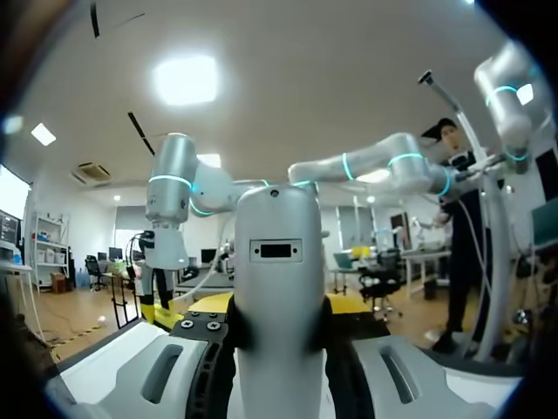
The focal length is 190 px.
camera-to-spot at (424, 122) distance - 200.0 cm.
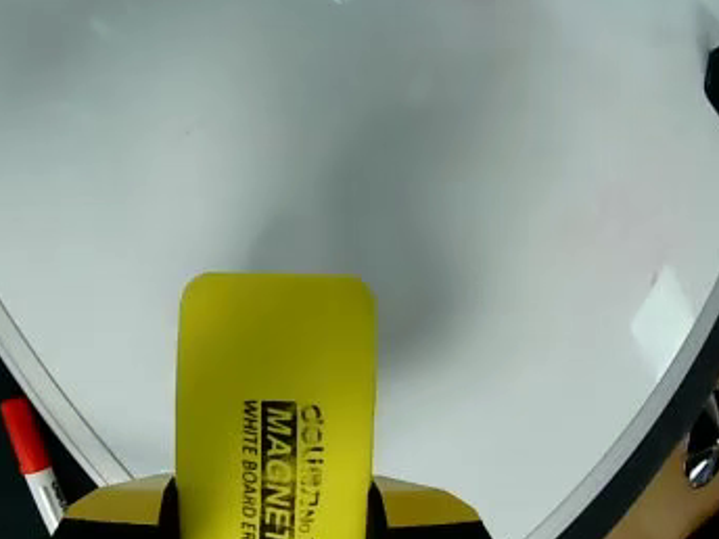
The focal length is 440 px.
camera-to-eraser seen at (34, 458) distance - 14.9 cm.
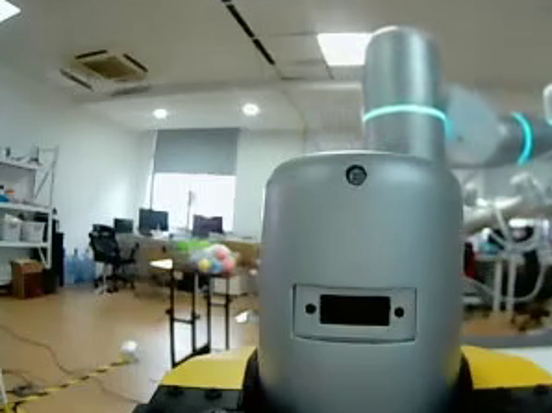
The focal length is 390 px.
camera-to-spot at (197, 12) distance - 286.9 cm.
